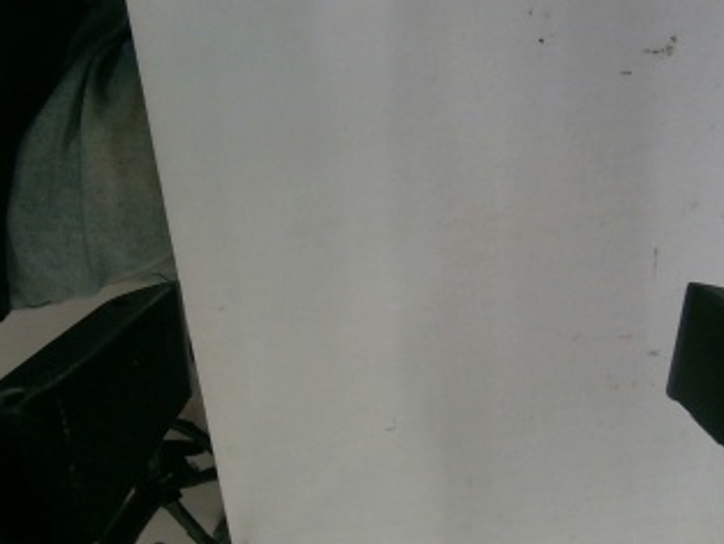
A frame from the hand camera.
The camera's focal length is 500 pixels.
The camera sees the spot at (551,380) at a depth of 25.6 cm.
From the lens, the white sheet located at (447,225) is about 24.3 cm away.
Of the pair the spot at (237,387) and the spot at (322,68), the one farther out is the spot at (237,387).
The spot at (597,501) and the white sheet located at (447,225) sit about 17.3 cm from each other.
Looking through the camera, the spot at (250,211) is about 24.9 cm away.
